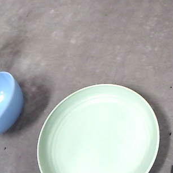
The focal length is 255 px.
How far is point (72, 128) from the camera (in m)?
0.44
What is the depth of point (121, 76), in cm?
46.2
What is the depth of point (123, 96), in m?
0.42
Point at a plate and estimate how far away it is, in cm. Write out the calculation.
Pixel: (99, 143)
Endpoints: (37, 144), (159, 144)
Size in pixels = 159 - 37 = 122 px
Physical size: about 19.2 cm
Distance from the camera = focal length * physical size / size in pixels = 255 * 19.2 / 122 = 40.1 cm
